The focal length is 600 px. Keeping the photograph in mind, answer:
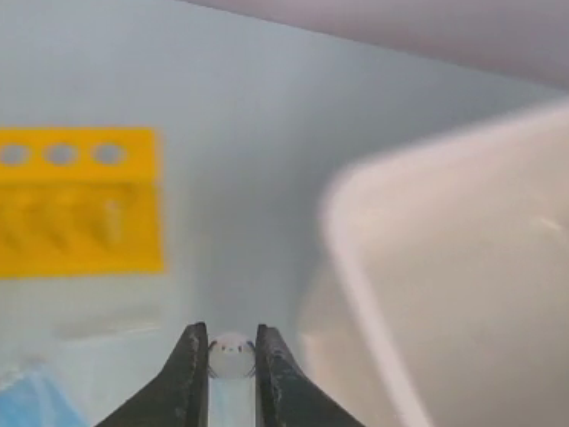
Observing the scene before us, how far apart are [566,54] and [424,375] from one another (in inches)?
14.63

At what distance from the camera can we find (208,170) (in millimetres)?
526

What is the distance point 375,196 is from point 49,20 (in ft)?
1.223

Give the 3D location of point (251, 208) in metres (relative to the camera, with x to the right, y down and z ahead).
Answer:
(-0.029, -0.003, 0.519)

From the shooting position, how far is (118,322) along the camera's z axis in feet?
1.473

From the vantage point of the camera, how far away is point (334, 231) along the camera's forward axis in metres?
0.321

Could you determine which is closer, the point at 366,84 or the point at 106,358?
the point at 106,358

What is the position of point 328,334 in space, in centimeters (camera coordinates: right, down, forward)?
(2.4, 6.7, 32.7)

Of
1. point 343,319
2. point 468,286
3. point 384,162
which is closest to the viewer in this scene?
point 343,319

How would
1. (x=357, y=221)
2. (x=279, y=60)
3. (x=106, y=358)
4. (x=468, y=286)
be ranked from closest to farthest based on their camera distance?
(x=357, y=221) < (x=106, y=358) < (x=468, y=286) < (x=279, y=60)

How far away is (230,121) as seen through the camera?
55.4 centimetres

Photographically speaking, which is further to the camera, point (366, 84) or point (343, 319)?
point (366, 84)

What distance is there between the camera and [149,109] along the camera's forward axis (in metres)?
0.541

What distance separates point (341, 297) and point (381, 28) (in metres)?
0.394

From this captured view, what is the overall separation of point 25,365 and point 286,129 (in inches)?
12.02

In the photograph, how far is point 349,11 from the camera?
61.0 cm

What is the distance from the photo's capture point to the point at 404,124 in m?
0.596

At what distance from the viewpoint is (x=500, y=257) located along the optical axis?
0.546m

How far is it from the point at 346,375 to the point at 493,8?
425 millimetres

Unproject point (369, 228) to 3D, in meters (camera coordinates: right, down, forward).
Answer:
(0.059, 0.011, 0.428)

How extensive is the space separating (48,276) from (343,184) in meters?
0.254

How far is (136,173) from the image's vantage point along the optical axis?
41.0 centimetres

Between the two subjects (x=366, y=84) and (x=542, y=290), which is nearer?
(x=542, y=290)
